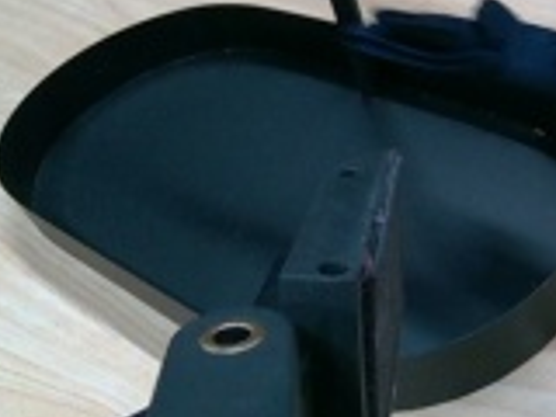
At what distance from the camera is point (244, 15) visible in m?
0.414

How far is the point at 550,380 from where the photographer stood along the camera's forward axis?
0.231m

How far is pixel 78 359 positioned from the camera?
312 mm

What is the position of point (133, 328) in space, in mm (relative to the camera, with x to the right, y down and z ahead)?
(-53, 46, 313)

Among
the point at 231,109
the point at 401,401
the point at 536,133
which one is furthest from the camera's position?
the point at 231,109

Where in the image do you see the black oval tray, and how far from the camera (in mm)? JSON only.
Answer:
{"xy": [297, 172], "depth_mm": 343}

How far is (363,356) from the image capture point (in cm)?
7.5

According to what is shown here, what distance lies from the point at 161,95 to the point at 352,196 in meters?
0.345

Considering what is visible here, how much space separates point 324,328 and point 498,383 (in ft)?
0.595

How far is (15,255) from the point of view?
0.370 metres

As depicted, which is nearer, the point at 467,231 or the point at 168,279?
the point at 467,231

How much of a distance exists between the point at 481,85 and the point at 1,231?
0.760 feet

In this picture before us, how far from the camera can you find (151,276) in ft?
1.077

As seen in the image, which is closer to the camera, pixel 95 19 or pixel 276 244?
pixel 276 244

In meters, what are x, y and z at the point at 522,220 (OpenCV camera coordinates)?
(0.093, 0.005, 0.278)

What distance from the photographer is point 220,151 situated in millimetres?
373

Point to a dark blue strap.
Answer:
[540, 57]

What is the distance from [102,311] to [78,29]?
0.257m

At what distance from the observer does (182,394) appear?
67 mm
